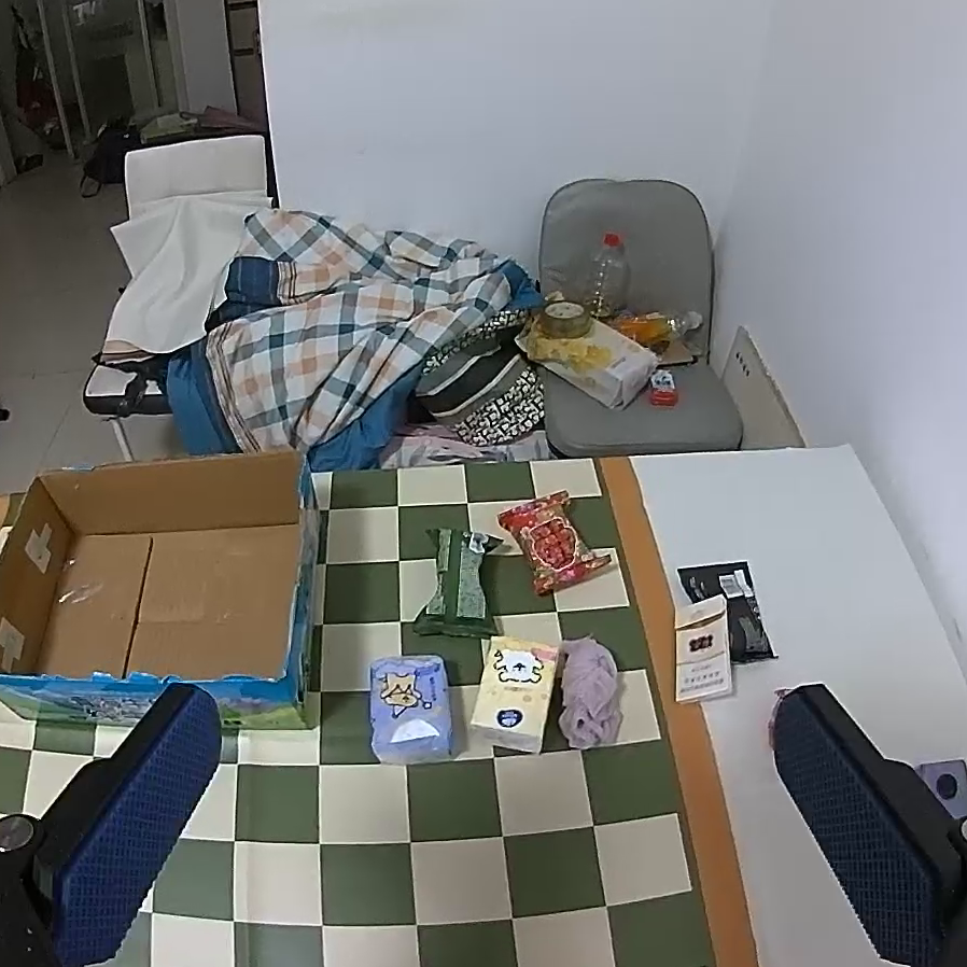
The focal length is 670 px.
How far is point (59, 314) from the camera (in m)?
2.245
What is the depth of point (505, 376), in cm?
130.7
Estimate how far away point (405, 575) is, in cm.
68.9
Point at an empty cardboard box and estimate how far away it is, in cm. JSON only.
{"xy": [158, 598], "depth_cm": 64.2}
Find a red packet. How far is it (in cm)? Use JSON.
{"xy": [554, 541], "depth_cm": 68.8}
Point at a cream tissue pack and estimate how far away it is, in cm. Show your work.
Pixel: (519, 695)
Opposite edges: (504, 748), (524, 644)
Apparent span = sqrt((524 - 504)^2 + (748 - 644)^2) = 106 px
Real span: about 9.5 cm
Depth = focal length * real span / apparent span = 670 * 9.5 / 106 = 60.0 cm
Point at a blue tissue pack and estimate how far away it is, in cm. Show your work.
Pixel: (411, 708)
Opposite edges: (368, 713), (451, 706)
Apparent span = sqrt((451 - 368)^2 + (713 - 706)^2) = 83 px
Real span: about 7.3 cm
Depth = focal length * real span / apparent span = 670 * 7.3 / 83 = 58.9 cm
